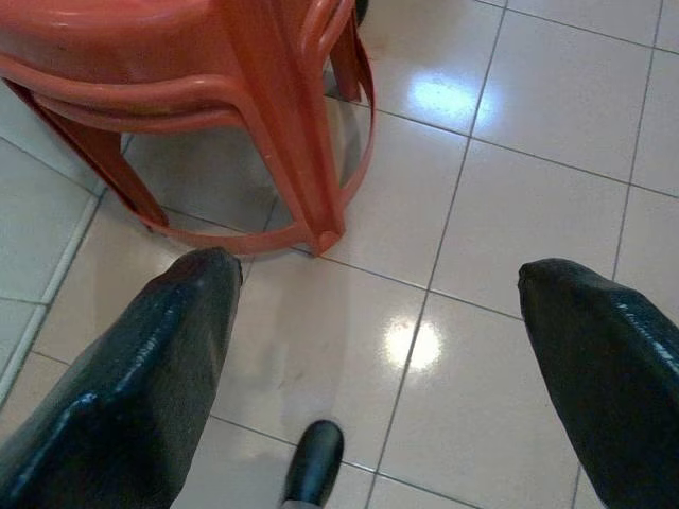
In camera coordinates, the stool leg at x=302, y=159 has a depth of 48 centimetres.
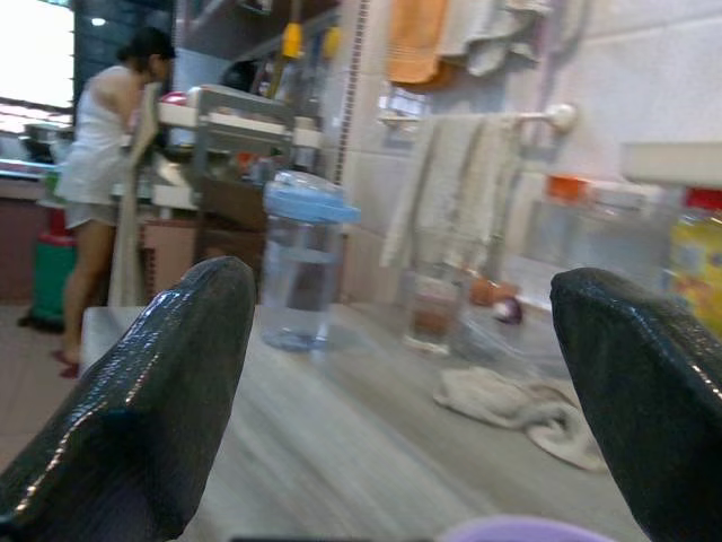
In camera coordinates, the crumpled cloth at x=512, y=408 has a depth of 46 centimetres.
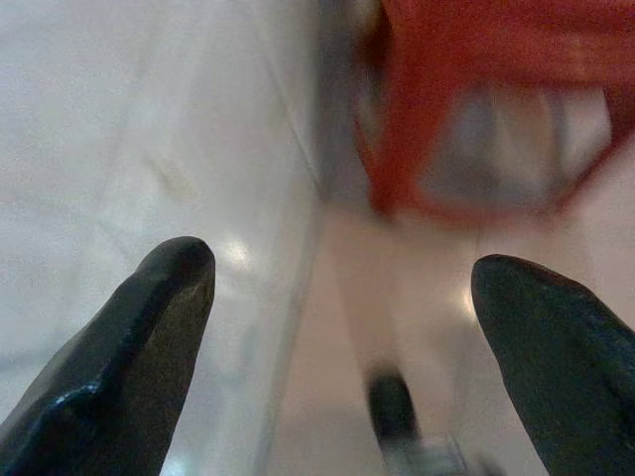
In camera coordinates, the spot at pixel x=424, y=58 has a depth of 33 centimetres.
